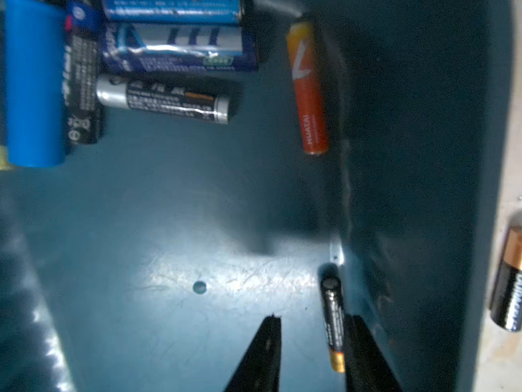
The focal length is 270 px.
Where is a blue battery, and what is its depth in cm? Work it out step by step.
Position in the image: (210, 4)
Edges: (103, 5), (243, 5)
Apparent span = 243 - 103 = 140 px
True span ≈ 4.5 cm
Distance from the camera = focal length · true span / apparent span = 270 · 4.5 / 140 = 8.7 cm
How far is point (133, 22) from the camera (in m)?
0.088
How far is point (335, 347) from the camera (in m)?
0.131
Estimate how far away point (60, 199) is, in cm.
10.2
